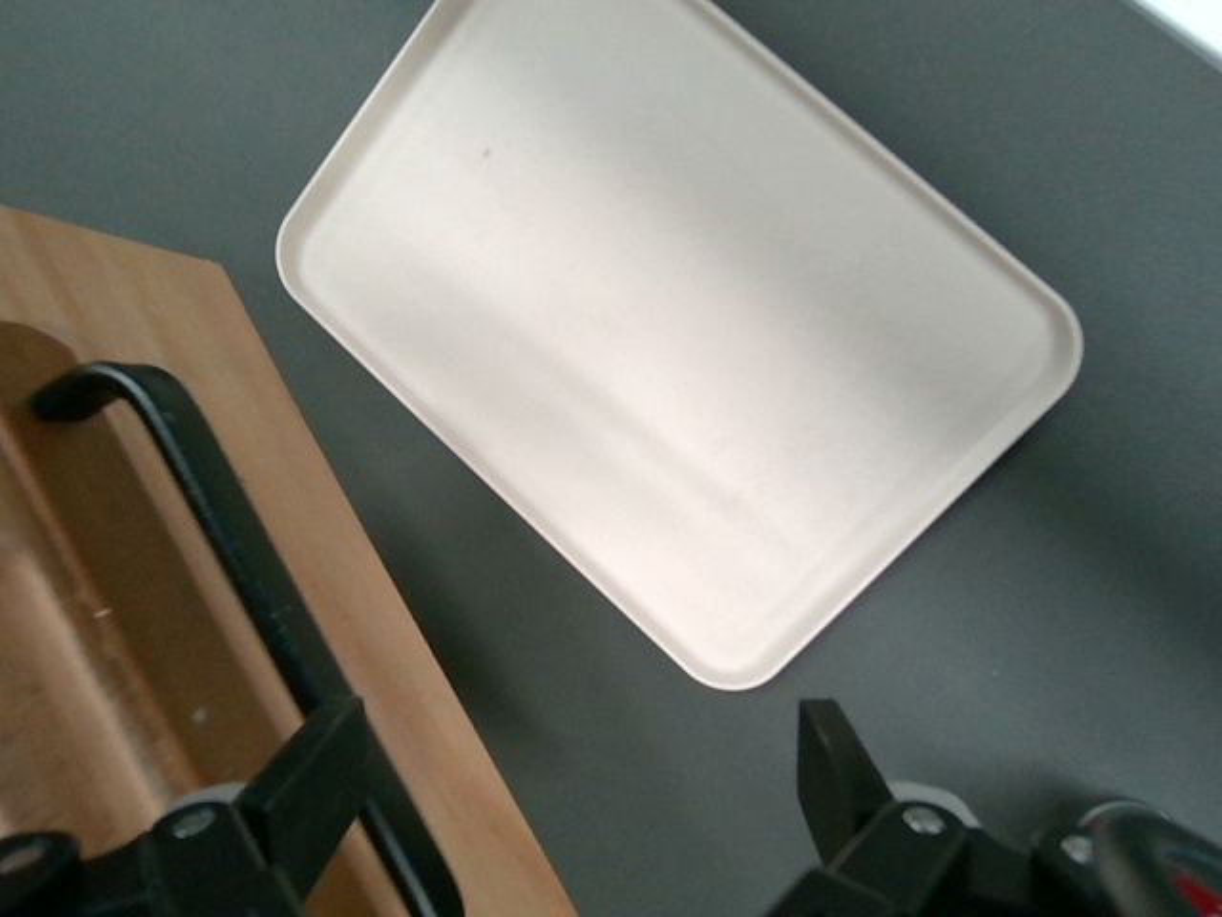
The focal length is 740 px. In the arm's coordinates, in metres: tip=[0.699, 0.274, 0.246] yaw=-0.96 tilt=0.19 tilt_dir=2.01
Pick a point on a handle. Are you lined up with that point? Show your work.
Handle: pixel (201, 509)
Going straight down, the gripper lands at: (695, 508)
Offset right in the image ≈ -0.089 m
Offset up in the image ≈ 0.042 m
Image right, in the arm's axes = (cos(yaw), sin(yaw)) = (cos(-0.96), sin(-0.96)) = (0.574, -0.819)
Image up, in the arm's axes = (-sin(yaw), cos(yaw)) = (0.819, 0.574)
Move = offset right × image right + offset up × image up = -0.089 × (0.574, -0.819) + 0.042 × (0.819, 0.574) = (-0.017, 0.097) m
New position = tip + move = (0.699, 0.274) + (-0.017, 0.097) = (0.682, 0.371) m
Length of the move = √((-0.017)² + 0.097²) = 0.098 m
Lined up (within 0.02 m)? 0.098 ≥ 0.02, so no
